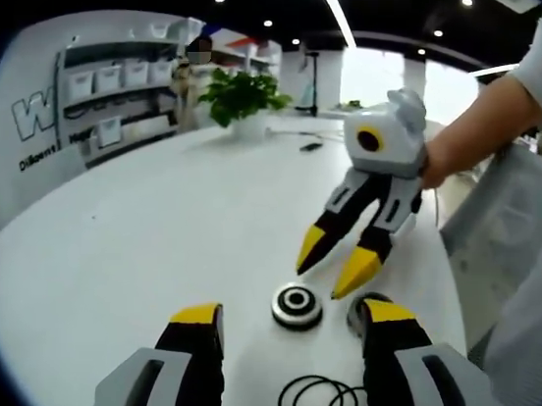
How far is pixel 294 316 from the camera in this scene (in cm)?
14.2

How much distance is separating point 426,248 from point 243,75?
2.563 feet

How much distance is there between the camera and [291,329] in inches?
5.79

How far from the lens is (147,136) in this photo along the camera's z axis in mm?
2116

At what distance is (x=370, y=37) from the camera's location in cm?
326.0

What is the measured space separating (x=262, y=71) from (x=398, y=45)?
3.194m

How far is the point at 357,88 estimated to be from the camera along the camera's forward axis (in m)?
3.918

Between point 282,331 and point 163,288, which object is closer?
point 282,331

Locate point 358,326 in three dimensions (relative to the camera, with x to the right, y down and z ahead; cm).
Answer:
(6.6, 9.5, 13.0)

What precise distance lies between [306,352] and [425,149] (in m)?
0.214

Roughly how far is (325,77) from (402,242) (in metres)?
5.064

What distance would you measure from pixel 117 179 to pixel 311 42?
5345 mm

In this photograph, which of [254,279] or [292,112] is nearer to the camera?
[254,279]

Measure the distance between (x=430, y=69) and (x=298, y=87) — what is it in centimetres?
321.4

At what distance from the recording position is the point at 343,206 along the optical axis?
20.1cm

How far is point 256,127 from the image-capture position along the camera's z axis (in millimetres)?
781

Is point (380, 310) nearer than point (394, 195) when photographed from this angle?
Yes

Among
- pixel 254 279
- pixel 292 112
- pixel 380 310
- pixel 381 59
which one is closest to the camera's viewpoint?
pixel 380 310

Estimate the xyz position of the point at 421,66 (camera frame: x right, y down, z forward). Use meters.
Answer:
(3.269, -3.151, 2.994)

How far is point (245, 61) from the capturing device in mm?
2961

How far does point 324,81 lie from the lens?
4207 mm

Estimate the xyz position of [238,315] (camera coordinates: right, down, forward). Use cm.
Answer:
(-3.0, 9.7, 16.2)

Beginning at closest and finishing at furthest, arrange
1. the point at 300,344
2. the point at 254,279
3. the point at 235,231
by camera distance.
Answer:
the point at 300,344, the point at 254,279, the point at 235,231
